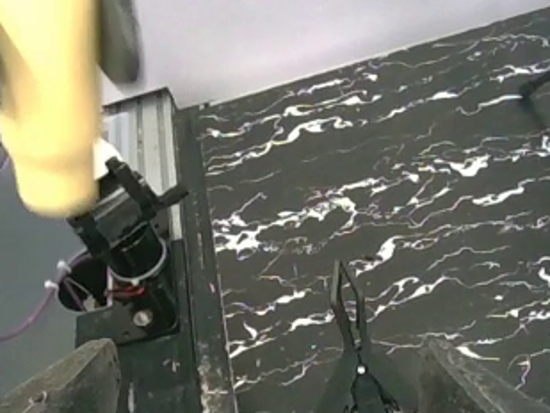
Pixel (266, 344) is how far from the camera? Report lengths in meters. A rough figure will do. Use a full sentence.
The estimated depth of pixel (266, 344) from the camera is 0.66 meters.

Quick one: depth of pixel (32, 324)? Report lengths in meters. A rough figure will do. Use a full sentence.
The camera is separated from pixel (32, 324) by 0.75 meters.

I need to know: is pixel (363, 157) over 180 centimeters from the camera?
no

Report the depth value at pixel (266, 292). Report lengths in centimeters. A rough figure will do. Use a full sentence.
Along the camera's viewing axis, pixel (266, 292) is 70 centimeters out.

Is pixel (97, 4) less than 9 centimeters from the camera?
no

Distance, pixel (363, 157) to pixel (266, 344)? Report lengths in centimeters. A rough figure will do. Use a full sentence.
The Euclidean distance from pixel (363, 157) to pixel (266, 344) measures 26 centimeters.

